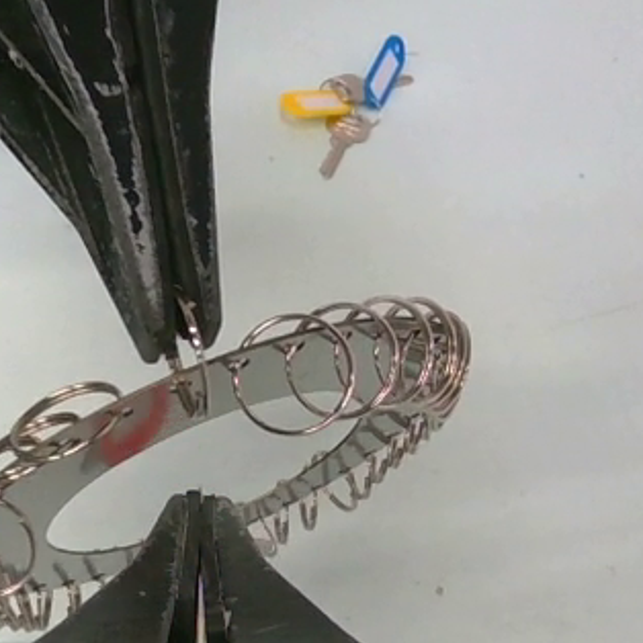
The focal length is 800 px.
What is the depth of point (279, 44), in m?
0.50
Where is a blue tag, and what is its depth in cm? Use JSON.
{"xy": [383, 78], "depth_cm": 48.9}
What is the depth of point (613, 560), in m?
0.38
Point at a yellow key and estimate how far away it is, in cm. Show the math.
Location: (302, 101)
Opposite edges: (281, 103), (349, 103)
Span in pixels = 349 - 281 = 68 px
True span ~ 4.2 cm
Depth = focal length * true span / span in pixels = 800 * 4.2 / 68 = 49.4 cm
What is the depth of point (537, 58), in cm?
51.3
